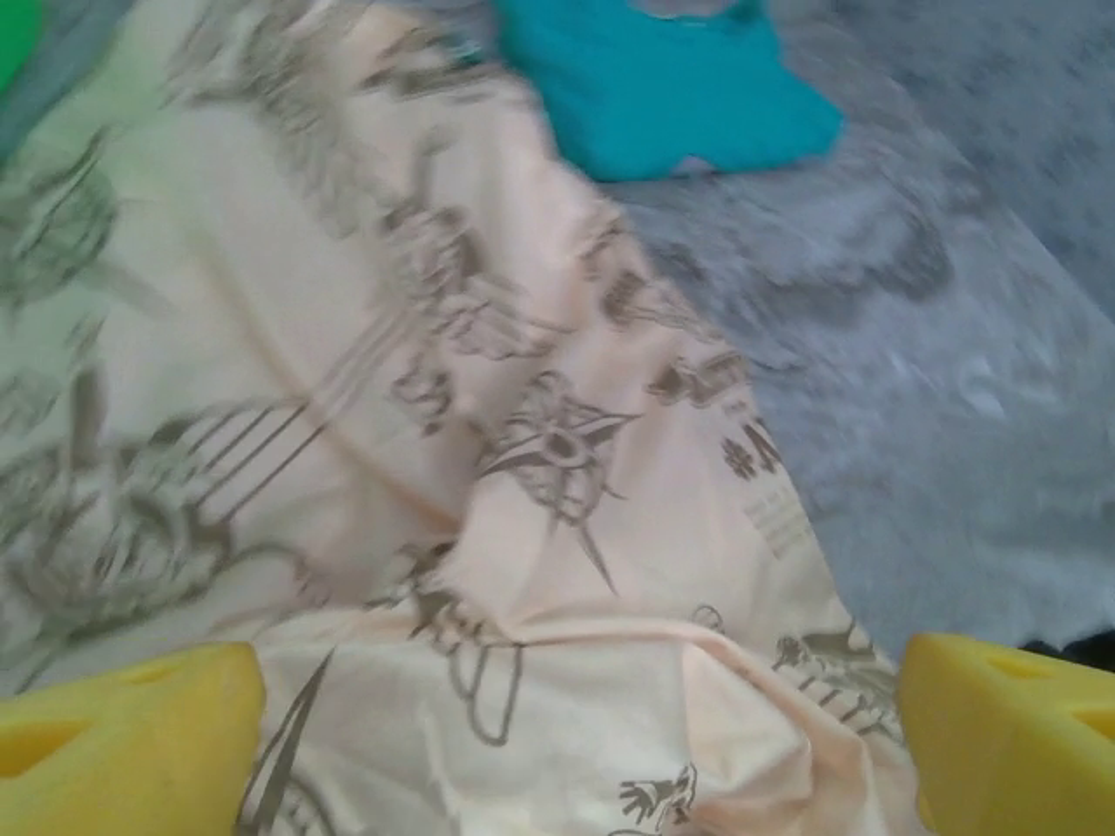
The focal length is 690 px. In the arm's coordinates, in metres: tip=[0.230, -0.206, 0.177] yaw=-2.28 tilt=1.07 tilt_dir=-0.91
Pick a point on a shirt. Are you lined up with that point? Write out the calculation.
Shirt: at (525, 525)
Spot straight below the gripper: (435, 764)
Error right in the image ≈ 0.023 m
Error up in the image ≈ 0.076 m
Image right, in the arm's axes = (cos(yaw), sin(yaw)) = (cos(-2.28), sin(-2.28)) = (-0.651, -0.759)
Image up, in the arm's axes = (-sin(yaw), cos(yaw)) = (0.759, -0.651)
Move = error right × image right + error up × image up = 0.023 × (-0.651, -0.759) + 0.076 × (0.759, -0.651) = (0.043, -0.067) m
New position = tip + move = (0.230, -0.206) + (0.043, -0.067) = (0.273, -0.273) m
Length of the move = √(0.043² + (-0.067)²) = 0.080 m
Lined up (within 0.02 m)? 0.080 ≥ 0.02, so no
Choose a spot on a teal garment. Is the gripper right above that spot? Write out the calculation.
Teal garment: at (671, 89)
Spot straight below the gripper: (435, 764)
Error right in the image ≈ 0.106 m
Error up in the image ≈ 0.383 m
Image right, in the arm's axes = (cos(yaw), sin(yaw)) = (cos(-2.28), sin(-2.28)) = (-0.651, -0.759)
Image up, in the arm's axes = (-sin(yaw), cos(yaw)) = (0.759, -0.651)
Move = error right × image right + error up × image up = 0.106 × (-0.651, -0.759) + 0.383 × (0.759, -0.651) = (0.222, -0.330) m
New position = tip + move = (0.230, -0.206) + (0.222, -0.330) = (0.452, -0.536) m
Length of the move = √(0.222² + (-0.330)²) = 0.398 m
Lined up (within 0.02 m)? 0.398 ≥ 0.02, so no
